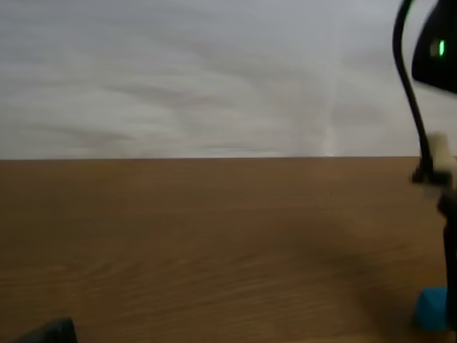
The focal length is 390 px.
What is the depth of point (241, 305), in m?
0.356
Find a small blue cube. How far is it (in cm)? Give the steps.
Location: (431, 305)
Opposite edges: (431, 288), (431, 330)
Span in pixels = 330 - 288 = 42 px
Physical span: about 3.7 cm
Depth = focal length * physical span / span in pixels = 390 * 3.7 / 42 = 34.4 cm
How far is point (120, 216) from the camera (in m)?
0.467
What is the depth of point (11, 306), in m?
0.332
